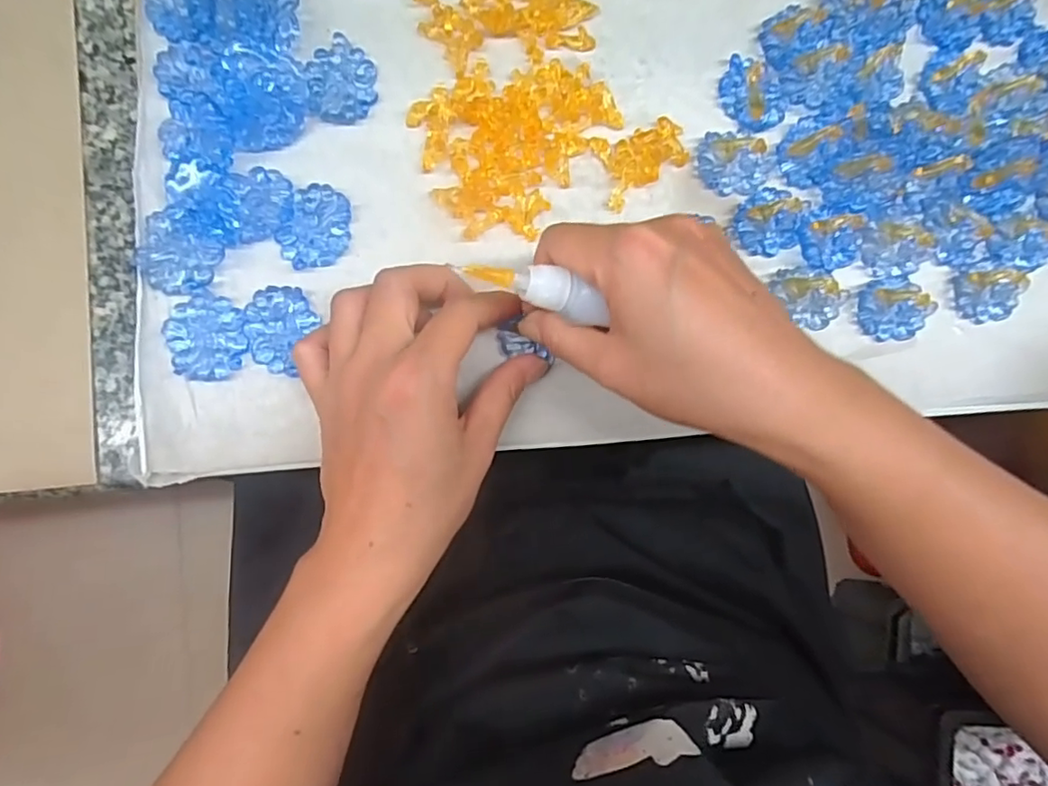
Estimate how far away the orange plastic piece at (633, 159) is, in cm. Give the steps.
Edges: (594, 157), (681, 129)
True size: about 4.3 cm
Size in pixels = sqrt((681 - 594)^2 + (157 - 129)^2) = 91 px
Focal length: about 590 px
Distance = focal length * true size / size in pixels = 590 * 4.3 / 91 = 27.9 cm
